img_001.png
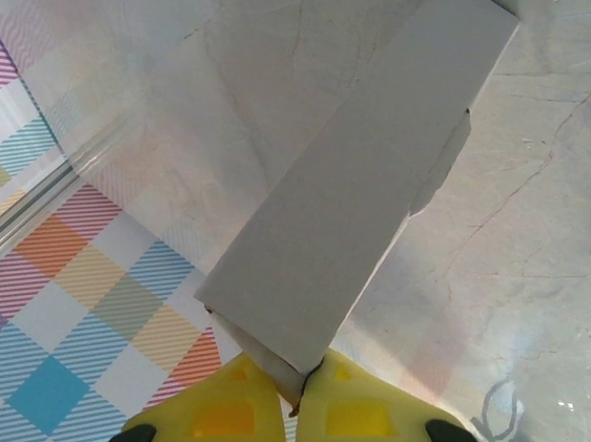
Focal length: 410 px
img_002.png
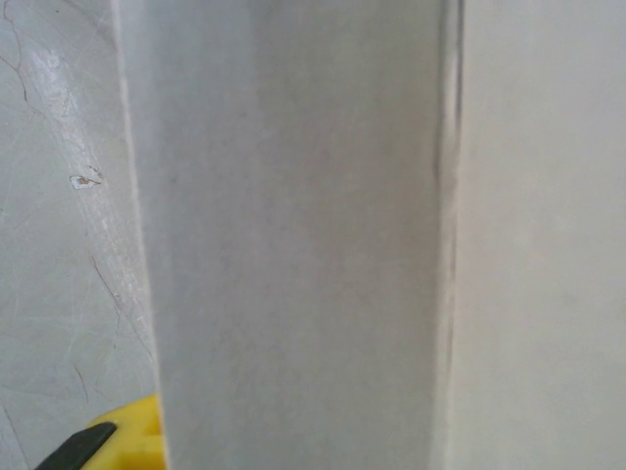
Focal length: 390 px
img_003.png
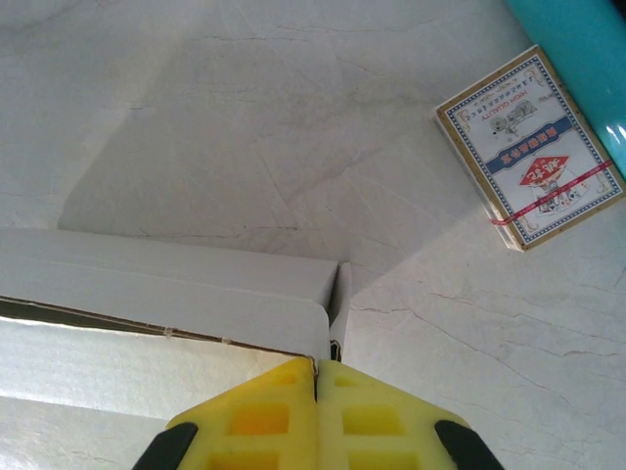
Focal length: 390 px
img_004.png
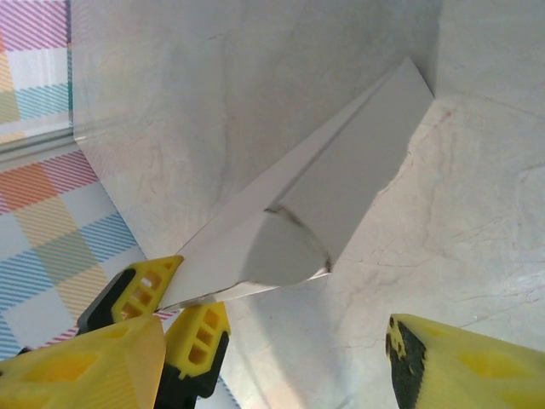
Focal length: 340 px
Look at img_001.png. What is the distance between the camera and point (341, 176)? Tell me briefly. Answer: About 9.8 cm from the camera.
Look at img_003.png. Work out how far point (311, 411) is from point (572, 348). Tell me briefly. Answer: roughly 21.4 cm
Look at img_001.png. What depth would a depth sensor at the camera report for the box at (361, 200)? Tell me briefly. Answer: Around 9.6 cm.
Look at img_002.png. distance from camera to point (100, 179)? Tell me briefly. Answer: I'd estimate 15.9 cm.
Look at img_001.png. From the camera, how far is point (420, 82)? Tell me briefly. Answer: 11.1 cm, roughly.
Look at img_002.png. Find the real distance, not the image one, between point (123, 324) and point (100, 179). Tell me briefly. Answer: About 6.4 cm apart.
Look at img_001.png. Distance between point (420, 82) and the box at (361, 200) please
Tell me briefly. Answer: That's roughly 4.0 cm.
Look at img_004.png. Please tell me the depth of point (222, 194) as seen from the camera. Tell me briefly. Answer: 37.4 cm.
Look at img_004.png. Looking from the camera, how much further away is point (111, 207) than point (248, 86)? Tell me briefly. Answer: 47.5 cm more distance.
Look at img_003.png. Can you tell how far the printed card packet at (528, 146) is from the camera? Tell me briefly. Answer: Estimated at 19.4 cm.
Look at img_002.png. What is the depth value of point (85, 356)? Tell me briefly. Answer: It's about 17.2 cm away.
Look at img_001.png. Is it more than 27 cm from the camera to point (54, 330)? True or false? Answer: true
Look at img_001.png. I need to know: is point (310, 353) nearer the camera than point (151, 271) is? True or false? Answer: true
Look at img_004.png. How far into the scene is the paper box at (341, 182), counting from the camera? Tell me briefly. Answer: Depth: 11.6 cm.
